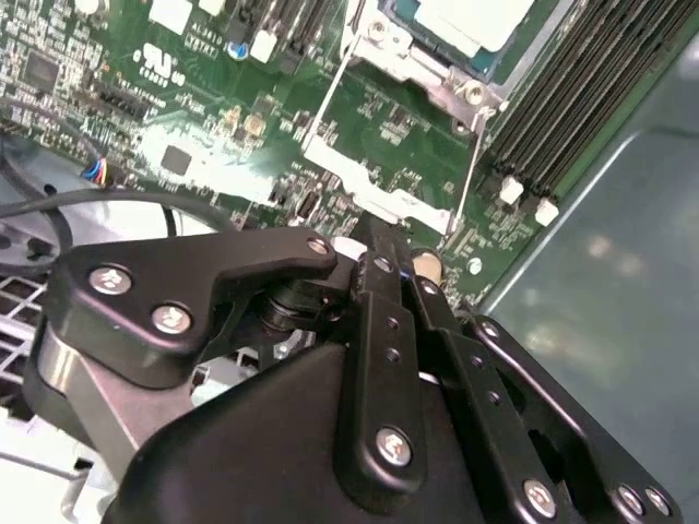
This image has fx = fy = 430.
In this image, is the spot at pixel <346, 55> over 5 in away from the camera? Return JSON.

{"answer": true}

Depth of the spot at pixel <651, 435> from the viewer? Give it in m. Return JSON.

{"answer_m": 0.280}

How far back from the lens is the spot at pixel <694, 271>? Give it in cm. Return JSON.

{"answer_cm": 21.9}

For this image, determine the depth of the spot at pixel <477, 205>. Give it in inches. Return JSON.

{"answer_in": 8.1}

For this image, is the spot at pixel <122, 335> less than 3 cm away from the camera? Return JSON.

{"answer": false}

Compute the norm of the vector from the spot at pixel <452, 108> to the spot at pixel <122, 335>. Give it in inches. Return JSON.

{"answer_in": 6.3}

